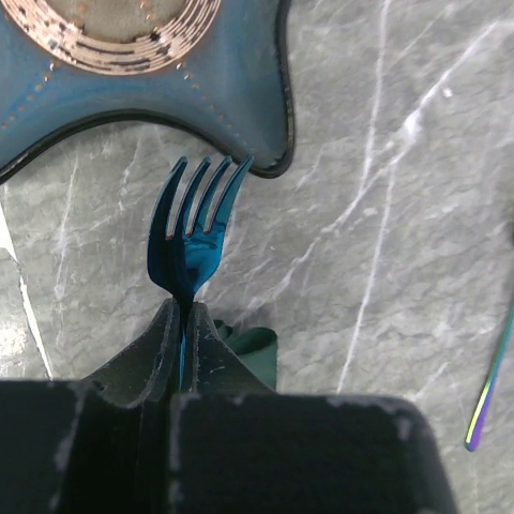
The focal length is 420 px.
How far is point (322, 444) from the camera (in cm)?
3.1
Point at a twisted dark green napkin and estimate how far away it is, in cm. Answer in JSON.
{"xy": [255, 345], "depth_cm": 23.0}
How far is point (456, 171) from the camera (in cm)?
26.2
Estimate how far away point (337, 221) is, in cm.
24.6
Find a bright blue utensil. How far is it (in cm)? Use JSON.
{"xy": [183, 254], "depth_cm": 12.8}
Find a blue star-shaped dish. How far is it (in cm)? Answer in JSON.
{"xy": [5, 90], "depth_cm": 16.5}
